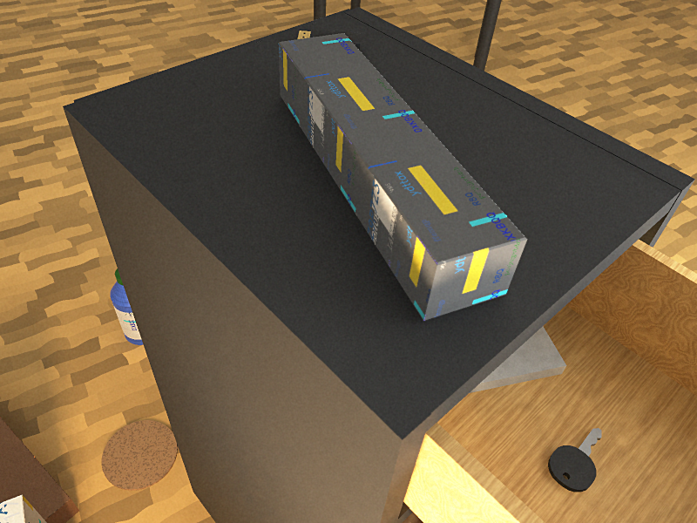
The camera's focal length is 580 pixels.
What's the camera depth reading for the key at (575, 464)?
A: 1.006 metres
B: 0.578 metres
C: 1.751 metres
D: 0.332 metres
D
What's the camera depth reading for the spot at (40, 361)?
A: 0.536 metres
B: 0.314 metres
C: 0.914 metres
C
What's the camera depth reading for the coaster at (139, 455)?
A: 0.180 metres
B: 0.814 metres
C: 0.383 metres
B
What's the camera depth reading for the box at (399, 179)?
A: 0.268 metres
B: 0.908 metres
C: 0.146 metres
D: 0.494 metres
A
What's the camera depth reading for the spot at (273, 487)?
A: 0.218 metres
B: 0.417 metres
B
